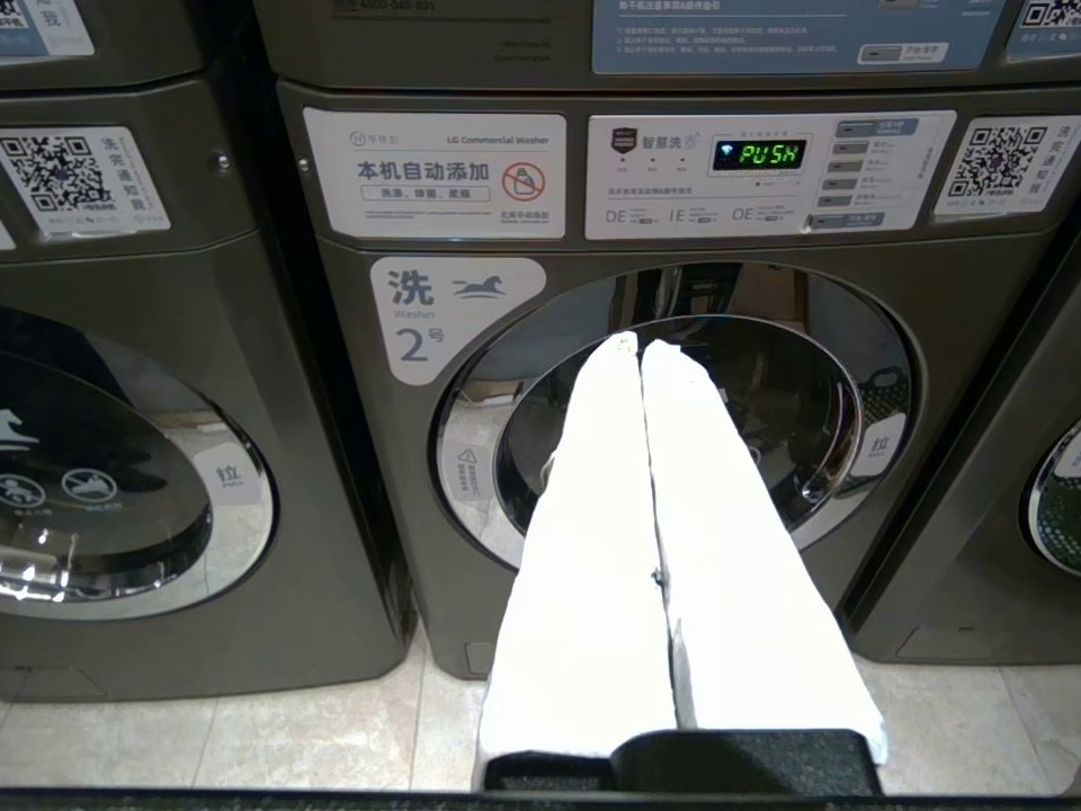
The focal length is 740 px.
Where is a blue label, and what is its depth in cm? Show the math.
Location: (663, 37)
Edge pixels: (593, 37), (991, 37)
Apparent size = 991 - 593 = 398 px
Real size ≈ 27.8 cm
Depth = focal length * real size / apparent size = 740 * 27.8 / 398 = 51.7 cm
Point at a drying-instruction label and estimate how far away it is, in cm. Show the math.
Location: (432, 176)
Edge pixels: (317, 172), (565, 178)
Apparent size = sqrt((565 - 317)^2 + (178 - 172)^2) = 248 px
Real size ≈ 18.8 cm
Depth = focal length * real size / apparent size = 740 * 18.8 / 248 = 56.1 cm
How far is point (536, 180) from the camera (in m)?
0.566
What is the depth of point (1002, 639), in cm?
118.0
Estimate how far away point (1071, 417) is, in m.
0.804
